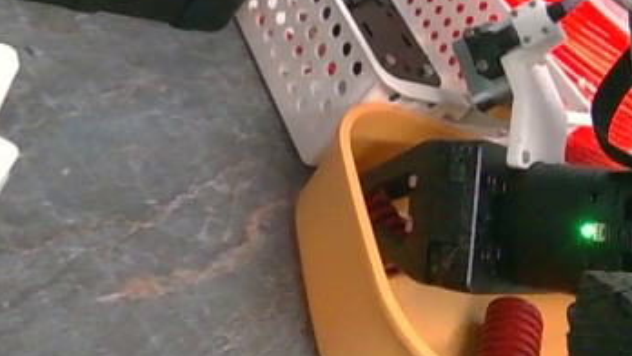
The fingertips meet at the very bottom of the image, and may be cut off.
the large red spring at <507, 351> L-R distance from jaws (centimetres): right by 13
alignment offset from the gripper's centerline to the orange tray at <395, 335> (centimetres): right by 6 and down by 13
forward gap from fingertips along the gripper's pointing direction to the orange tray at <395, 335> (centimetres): 14
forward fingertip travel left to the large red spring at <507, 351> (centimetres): 20
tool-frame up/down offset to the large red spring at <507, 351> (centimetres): down by 20
